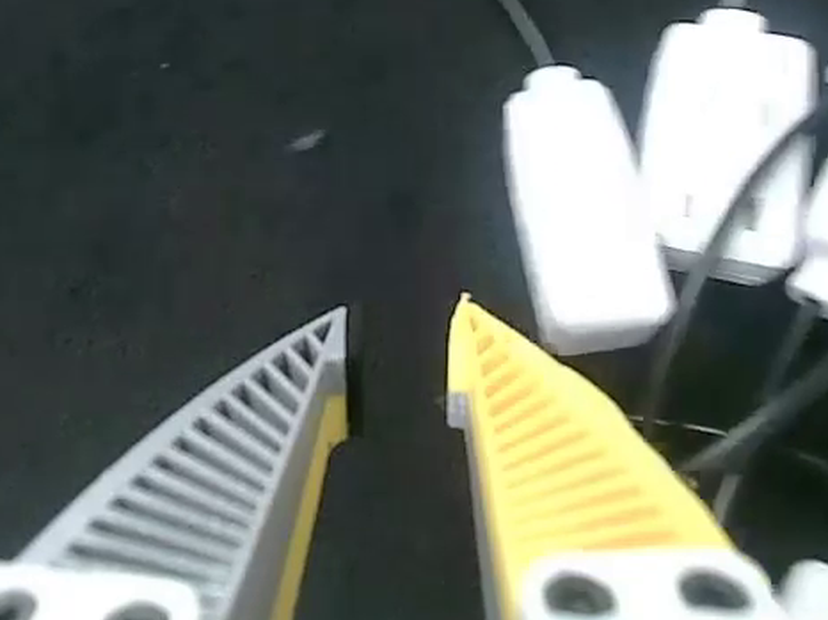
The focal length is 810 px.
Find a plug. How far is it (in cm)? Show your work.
Pixel: (599, 285)
Edges: (547, 68), (614, 346)
Apparent span = √((614 − 547)² + (346 − 68)²) = 286 px
Physical span ≈ 5.3 cm
Distance from the camera = focal length × physical span ÷ apparent span = 810 × 5.3 ÷ 286 = 15.0 cm
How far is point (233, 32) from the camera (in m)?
0.19
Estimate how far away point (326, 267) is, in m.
0.17
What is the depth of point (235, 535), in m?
0.08
